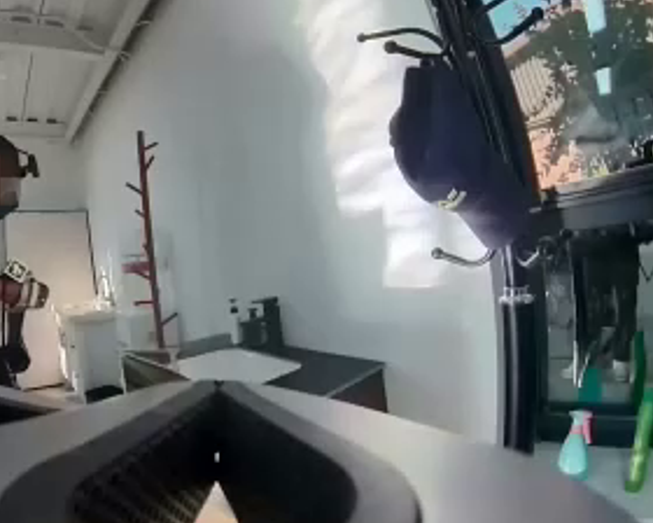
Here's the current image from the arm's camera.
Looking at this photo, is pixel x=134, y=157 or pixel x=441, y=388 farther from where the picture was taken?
Pixel x=134, y=157
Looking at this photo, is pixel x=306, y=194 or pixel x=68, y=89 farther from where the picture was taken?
Pixel x=68, y=89
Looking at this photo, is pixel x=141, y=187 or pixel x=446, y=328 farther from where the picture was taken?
Pixel x=141, y=187
